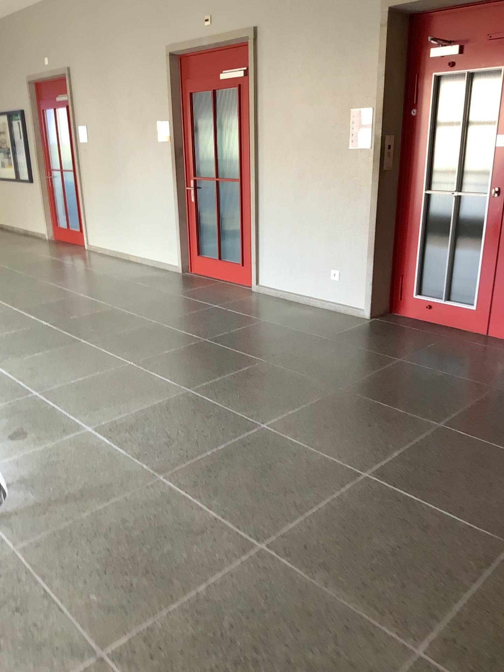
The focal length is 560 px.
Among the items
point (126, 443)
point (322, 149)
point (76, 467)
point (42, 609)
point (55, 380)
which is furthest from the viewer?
point (322, 149)

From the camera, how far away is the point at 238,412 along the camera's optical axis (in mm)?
3248

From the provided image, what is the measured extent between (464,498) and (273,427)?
105 centimetres

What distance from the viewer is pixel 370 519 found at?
7.58 feet

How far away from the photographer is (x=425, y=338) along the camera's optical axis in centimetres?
440

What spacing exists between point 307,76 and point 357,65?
0.45 m

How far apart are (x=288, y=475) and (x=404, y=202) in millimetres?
2838

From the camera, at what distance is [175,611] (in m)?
1.86

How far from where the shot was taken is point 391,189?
458 cm

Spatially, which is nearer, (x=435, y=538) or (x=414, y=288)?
(x=435, y=538)

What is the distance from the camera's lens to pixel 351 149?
464 cm

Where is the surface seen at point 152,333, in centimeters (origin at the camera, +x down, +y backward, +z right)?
(-1, -457, -82)

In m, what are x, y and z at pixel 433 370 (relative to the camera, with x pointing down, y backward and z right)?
(0.24, -3.80, 1.22)

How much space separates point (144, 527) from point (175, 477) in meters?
0.36

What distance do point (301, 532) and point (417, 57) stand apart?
369 centimetres

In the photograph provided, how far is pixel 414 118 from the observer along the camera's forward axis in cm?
439

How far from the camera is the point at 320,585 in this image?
197 cm

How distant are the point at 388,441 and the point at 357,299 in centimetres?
224

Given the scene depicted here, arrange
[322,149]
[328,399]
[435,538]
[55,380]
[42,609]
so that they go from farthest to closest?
[322,149] > [55,380] > [328,399] > [435,538] > [42,609]

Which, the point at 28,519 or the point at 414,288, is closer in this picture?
the point at 28,519

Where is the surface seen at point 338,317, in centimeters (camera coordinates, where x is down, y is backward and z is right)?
(-14, -489, 75)

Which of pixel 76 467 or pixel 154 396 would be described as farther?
pixel 154 396

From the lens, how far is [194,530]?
2.26 metres
